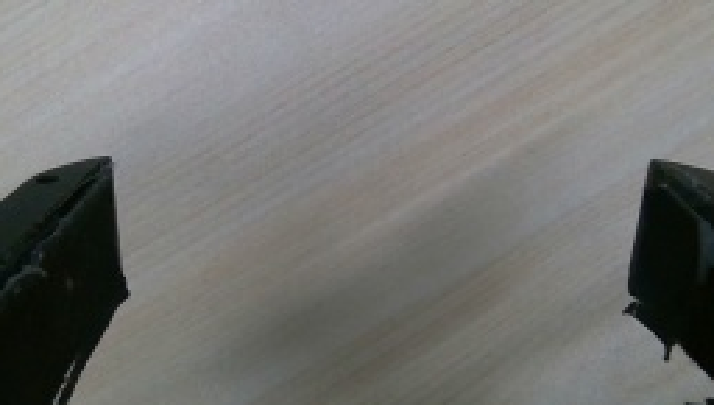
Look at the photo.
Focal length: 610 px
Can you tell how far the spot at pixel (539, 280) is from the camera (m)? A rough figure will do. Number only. 0.13
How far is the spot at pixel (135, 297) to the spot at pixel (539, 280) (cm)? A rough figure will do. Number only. 9
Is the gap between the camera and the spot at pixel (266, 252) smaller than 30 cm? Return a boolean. true
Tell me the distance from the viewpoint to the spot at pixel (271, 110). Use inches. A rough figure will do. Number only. 5
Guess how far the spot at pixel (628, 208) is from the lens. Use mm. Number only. 135
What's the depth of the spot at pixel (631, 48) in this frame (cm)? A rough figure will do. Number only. 14
